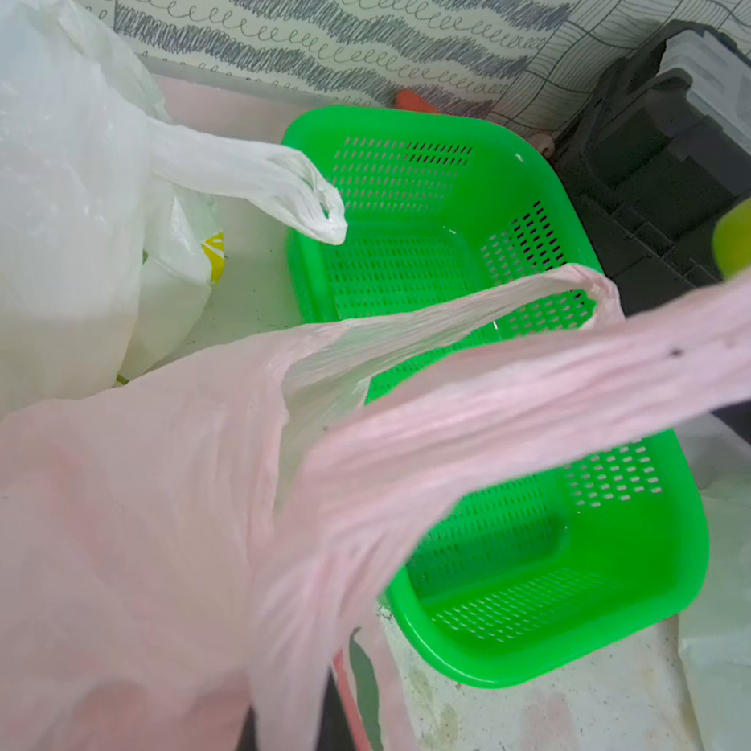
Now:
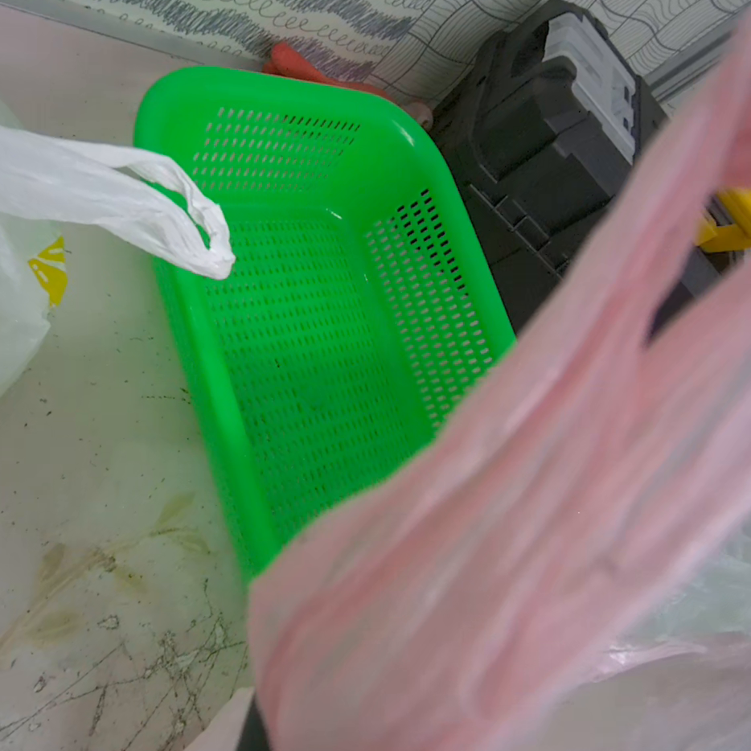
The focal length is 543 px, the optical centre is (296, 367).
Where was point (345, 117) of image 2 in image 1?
[457, 141]
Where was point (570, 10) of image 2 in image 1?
[690, 28]
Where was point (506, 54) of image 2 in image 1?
[624, 77]
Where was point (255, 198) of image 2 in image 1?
[378, 216]
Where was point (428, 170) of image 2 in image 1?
[538, 182]
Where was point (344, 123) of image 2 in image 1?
[456, 146]
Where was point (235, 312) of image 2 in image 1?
[357, 309]
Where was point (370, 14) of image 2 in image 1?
[487, 58]
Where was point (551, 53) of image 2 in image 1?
[666, 67]
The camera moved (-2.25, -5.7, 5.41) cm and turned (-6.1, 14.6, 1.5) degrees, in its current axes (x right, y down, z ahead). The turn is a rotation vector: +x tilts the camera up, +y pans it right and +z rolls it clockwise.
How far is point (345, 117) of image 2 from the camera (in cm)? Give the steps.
In image 1: (457, 141)
Lens distortion: small, but non-square pixels can throw off triangulation
Depth ≈ 39.8 cm
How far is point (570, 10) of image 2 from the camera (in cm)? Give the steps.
In image 1: (690, 28)
Lens distortion: small, but non-square pixels can throw off triangulation
Depth ≈ 46.7 cm
